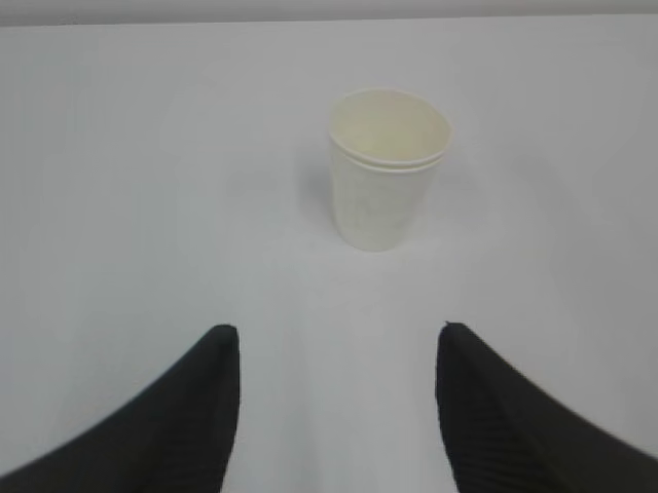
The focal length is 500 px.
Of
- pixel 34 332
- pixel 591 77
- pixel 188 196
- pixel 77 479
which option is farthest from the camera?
pixel 591 77

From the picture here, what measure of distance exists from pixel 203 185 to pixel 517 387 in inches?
12.65

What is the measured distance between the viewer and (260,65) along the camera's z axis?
1.608 feet

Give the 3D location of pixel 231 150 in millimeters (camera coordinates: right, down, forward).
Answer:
(-78, -64, 406)

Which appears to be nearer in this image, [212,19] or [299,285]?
[299,285]

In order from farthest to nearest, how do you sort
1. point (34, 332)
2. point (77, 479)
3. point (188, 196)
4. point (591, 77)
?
point (591, 77), point (188, 196), point (34, 332), point (77, 479)

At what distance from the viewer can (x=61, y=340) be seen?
28.8 centimetres

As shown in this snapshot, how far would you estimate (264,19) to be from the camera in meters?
0.558

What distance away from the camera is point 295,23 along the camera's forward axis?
0.552m

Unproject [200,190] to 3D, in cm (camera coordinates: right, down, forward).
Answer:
(-9.5, -2.9, 37.4)

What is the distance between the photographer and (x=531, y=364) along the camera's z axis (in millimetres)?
294

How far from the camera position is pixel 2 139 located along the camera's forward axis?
1.314 feet

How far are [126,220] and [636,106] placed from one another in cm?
45.5

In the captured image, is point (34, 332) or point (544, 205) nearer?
point (34, 332)

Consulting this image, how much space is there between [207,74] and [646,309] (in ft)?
1.315

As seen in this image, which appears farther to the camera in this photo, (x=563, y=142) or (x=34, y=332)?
(x=563, y=142)

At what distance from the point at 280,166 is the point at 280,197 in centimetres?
3.4

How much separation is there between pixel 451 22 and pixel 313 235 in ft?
1.149

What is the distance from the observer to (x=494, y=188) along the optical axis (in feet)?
1.282

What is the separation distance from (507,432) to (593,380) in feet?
0.804

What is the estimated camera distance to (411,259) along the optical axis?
0.341 metres

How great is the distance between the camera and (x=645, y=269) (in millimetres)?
344

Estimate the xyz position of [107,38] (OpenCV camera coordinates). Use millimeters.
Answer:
(-220, -191, 507)
